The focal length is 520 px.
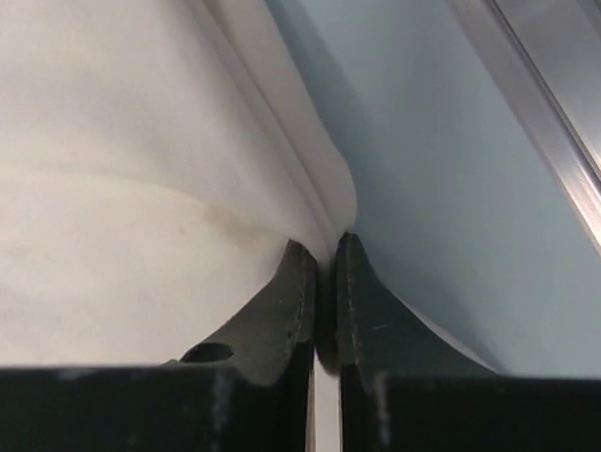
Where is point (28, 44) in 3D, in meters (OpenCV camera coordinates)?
(-0.102, -0.068, 0.195)

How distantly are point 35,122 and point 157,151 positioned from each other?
0.054m

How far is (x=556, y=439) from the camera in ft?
0.104

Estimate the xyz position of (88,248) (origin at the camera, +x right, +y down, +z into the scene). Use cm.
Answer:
(-8.8, 1.0, 21.3)

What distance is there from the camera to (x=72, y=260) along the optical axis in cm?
21.7

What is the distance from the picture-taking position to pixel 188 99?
0.588 feet

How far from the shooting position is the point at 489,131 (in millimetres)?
156

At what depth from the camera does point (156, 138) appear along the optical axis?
18.9 centimetres

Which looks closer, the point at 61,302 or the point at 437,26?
the point at 437,26

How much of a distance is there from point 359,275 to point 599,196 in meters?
0.083

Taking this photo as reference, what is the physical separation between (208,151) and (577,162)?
0.398ft

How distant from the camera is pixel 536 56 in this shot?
0.481 ft

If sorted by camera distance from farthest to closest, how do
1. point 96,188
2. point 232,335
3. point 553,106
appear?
1. point 96,188
2. point 553,106
3. point 232,335

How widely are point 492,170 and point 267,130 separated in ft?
0.251

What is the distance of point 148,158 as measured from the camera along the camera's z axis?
193 mm

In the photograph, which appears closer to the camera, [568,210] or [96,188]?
[568,210]

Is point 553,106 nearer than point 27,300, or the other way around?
point 553,106

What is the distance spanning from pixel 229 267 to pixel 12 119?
0.105 metres

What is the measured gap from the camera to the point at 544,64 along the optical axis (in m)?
0.146

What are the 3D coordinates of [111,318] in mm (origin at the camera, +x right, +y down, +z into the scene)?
(-80, 39, 215)

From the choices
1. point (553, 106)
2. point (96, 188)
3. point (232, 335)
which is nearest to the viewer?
point (232, 335)

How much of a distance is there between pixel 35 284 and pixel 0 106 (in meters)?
0.076

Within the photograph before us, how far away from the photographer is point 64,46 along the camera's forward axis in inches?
7.55
